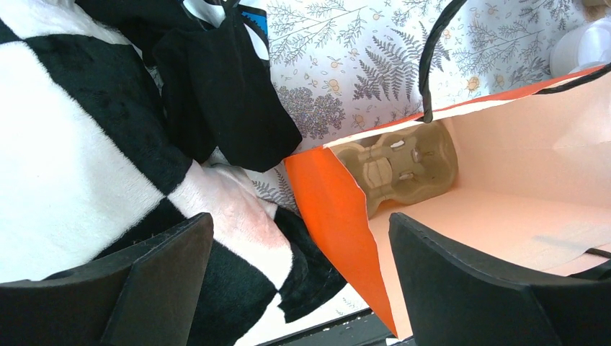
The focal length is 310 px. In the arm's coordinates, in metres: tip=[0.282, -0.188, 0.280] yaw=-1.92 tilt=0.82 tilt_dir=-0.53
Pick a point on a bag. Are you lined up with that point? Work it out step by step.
Bag: at (522, 207)
Spot straight below the gripper: (266, 177)
Gap right in the picture: about 0.237 m
Gap up in the picture: about -0.021 m
Picture right, in the arm's axes = (cos(yaw), sin(yaw)) = (cos(-1.92), sin(-1.92)) = (-0.342, -0.940)
Picture up, in the arm's axes = (-sin(yaw), cos(yaw)) = (0.940, -0.342)
Move = gap right * picture right + gap up * picture up = 0.237 * (-0.342, -0.940) + (-0.021) * (0.940, -0.342) = (-0.101, -0.216) m
New position = tip + move = (0.282, -0.188) + (-0.101, -0.216) = (0.181, -0.404) m
Distance to move = sqrt((-0.101)^2 + (-0.216)^2) = 0.238 m
Lined up (within 0.02 m)? 0.238 >= 0.02, so no
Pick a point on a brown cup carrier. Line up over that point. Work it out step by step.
Brown cup carrier: at (403, 169)
Spot straight below the gripper: (266, 177)
Gap right in the picture: about 0.175 m
Gap up in the picture: about 0.010 m
Picture right, in the arm's axes = (cos(yaw), sin(yaw)) = (cos(-1.92), sin(-1.92)) = (-0.342, -0.940)
Picture up, in the arm's axes = (-sin(yaw), cos(yaw)) = (0.940, -0.342)
Move = gap right * picture right + gap up * picture up = 0.175 * (-0.342, -0.940) + 0.010 * (0.940, -0.342) = (-0.050, -0.168) m
New position = tip + move = (0.282, -0.188) + (-0.050, -0.168) = (0.232, -0.356) m
Distance to move = sqrt((-0.050)^2 + (-0.168)^2) = 0.175 m
Lined up before moving (within 0.02 m)? 0.175 >= 0.02, so no
